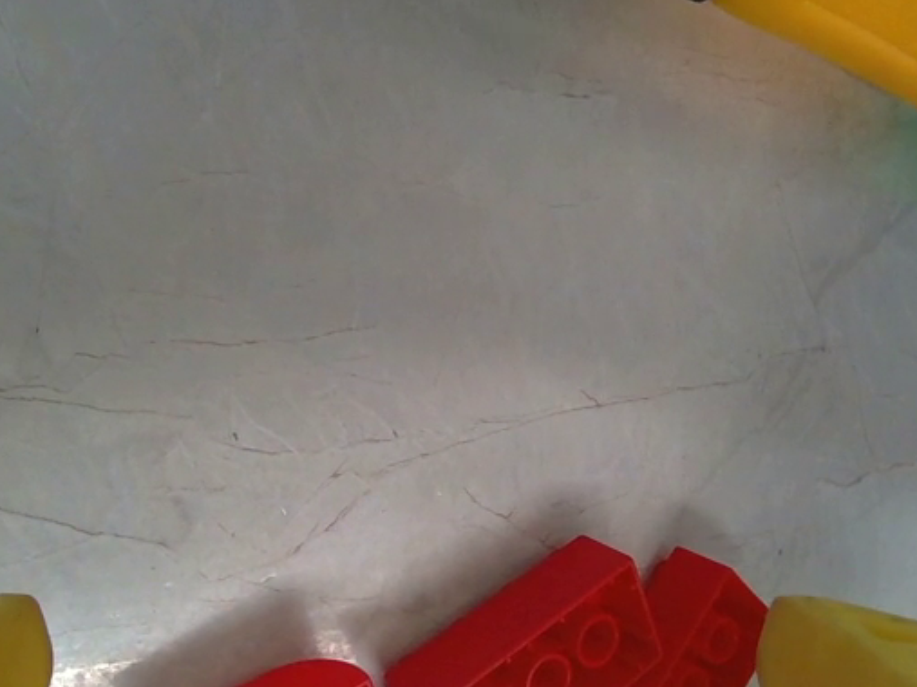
the red bricks at (x=545, y=664) distance to camera: 0.168m
the red bricks at (x=545, y=664) up/down from approach axis (gripper frame): Down 0.064m
the red bricks at (x=545, y=664) offset from gripper (L/R): Right 0.034m
